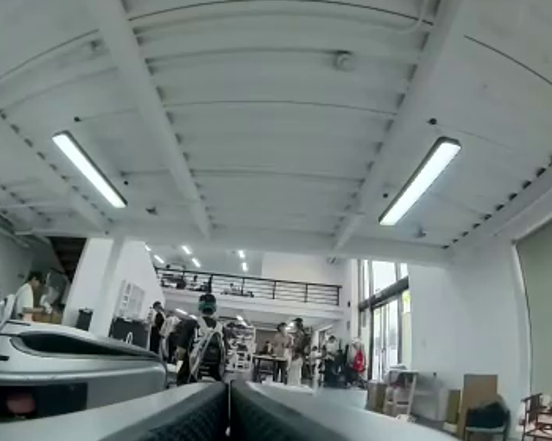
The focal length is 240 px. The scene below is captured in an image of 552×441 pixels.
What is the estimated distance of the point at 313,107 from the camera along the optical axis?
2.000 metres

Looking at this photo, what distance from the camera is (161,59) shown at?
5.178 feet

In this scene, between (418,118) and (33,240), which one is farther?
(33,240)

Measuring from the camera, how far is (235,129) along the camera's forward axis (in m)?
2.221

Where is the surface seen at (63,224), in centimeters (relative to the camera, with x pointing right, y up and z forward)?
(-406.9, 8.0, 354.4)

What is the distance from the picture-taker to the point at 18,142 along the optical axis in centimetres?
197.0

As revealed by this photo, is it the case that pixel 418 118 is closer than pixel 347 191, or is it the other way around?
pixel 418 118

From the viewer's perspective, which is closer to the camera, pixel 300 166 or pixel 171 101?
pixel 171 101

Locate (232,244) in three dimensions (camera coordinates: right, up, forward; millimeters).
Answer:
(-691, -387, 3781)

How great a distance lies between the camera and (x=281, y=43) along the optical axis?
1548mm

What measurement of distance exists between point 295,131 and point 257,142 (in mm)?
381

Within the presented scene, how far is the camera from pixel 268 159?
2546mm

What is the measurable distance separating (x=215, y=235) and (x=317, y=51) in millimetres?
2948

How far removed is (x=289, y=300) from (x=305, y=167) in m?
4.067

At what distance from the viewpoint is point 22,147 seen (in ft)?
6.723

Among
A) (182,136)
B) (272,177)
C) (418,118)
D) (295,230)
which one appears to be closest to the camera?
(418,118)

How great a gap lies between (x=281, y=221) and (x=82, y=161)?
269.1 centimetres

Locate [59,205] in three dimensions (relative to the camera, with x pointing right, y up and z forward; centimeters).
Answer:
(-372.3, 41.9, 315.7)

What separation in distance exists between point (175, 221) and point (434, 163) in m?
3.530

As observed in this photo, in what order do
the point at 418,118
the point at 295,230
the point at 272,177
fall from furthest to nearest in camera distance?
the point at 295,230
the point at 272,177
the point at 418,118

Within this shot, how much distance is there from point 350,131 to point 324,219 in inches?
60.02

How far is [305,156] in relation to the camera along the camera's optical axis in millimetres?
2496

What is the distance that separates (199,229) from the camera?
379.9 cm
